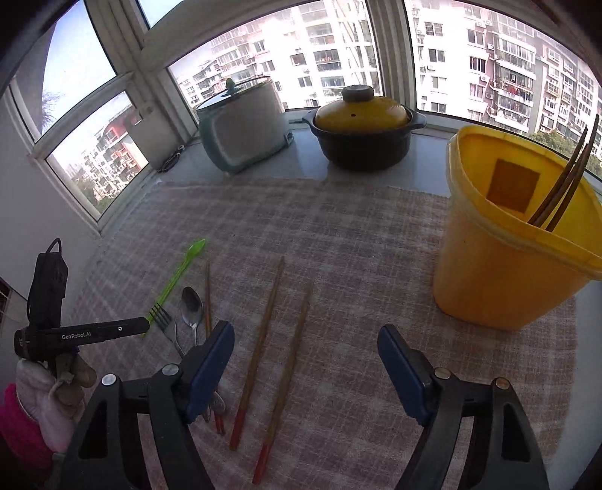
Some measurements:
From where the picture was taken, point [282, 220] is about 311 millimeters away.
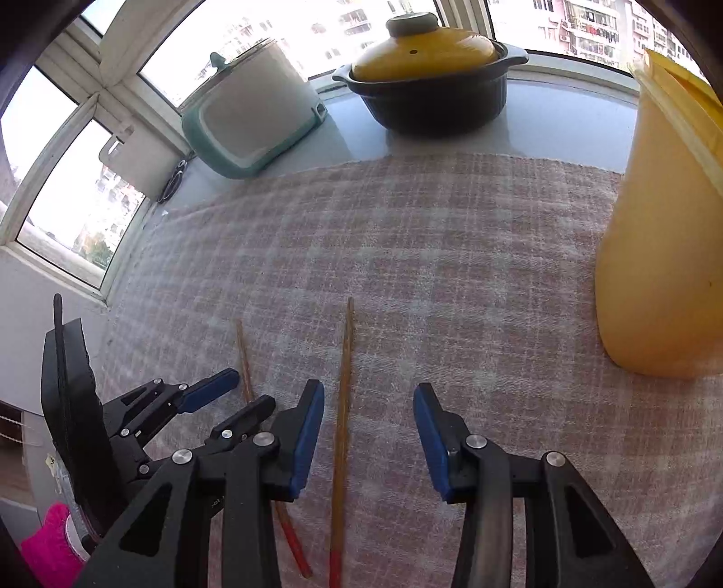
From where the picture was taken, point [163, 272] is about 343 millimeters away.
